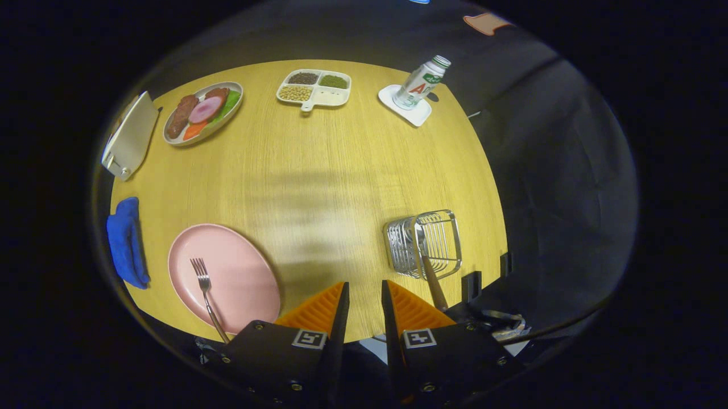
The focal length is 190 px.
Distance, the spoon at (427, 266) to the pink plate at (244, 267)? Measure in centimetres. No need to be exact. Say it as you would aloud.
twenty-six centimetres
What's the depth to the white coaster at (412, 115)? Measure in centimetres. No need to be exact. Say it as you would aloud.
forty-one centimetres
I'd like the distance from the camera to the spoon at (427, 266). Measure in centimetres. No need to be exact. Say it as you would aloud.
twenty-three centimetres
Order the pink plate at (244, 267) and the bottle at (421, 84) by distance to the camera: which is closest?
the pink plate
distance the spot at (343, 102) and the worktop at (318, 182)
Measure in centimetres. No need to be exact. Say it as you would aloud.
twenty-two centimetres
